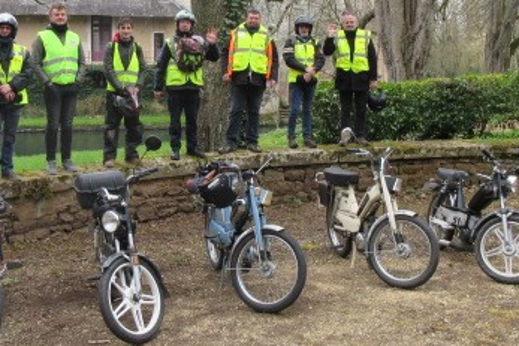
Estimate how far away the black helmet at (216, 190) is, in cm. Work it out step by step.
Endpoints: (196, 192), (237, 192)
Actual span: about 31.1 cm
Apparent span = 237 - 196 = 41 px
Focal length: about 710 px
Distance from the camera = focal length * actual span / apparent span = 710 * 31.1 / 41 = 538.6 cm
